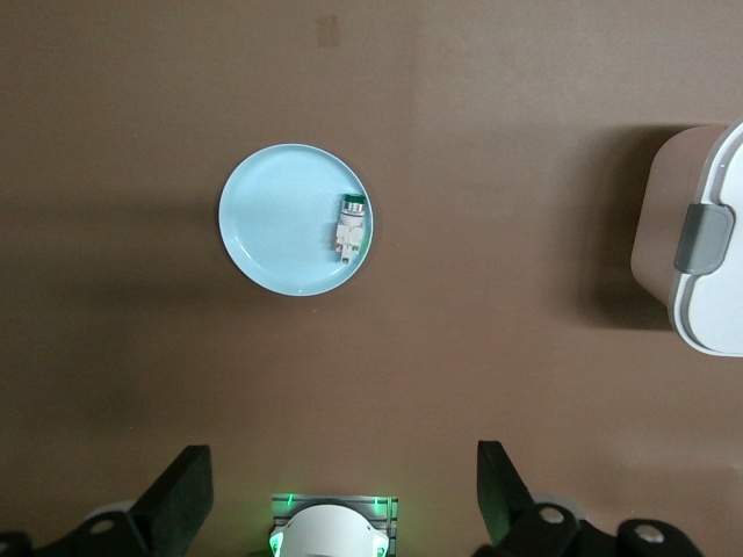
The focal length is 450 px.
the light blue plate est. width: 18.5 cm
camera range to the light blue plate: 54.5 cm
